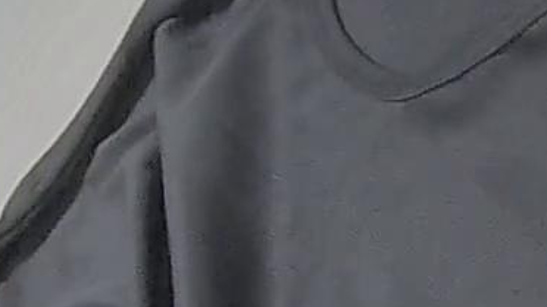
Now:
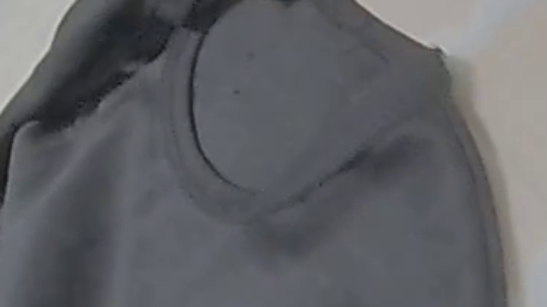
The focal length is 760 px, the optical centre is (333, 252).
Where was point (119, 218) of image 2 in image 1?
[275, 101]
